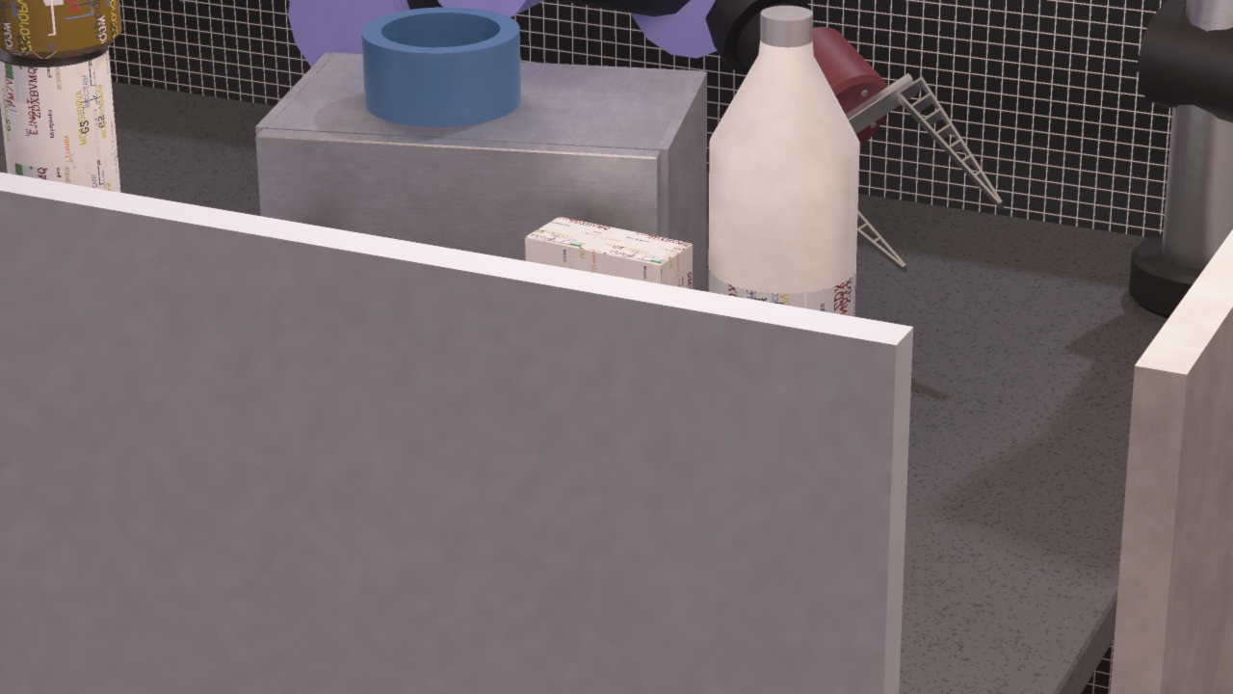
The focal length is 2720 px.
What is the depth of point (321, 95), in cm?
176.3
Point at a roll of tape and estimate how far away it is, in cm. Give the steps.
Location: (441, 66)
Edge pixels: (363, 70), (519, 63)
Span in pixels = √((519 - 363)² + (70 - 63)²) = 156 px
True span ≈ 9.8 cm
Depth = focal length × true span / span in pixels = 2720 × 9.8 / 156 = 170.9 cm
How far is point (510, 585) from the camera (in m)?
1.196
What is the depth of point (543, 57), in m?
2.399
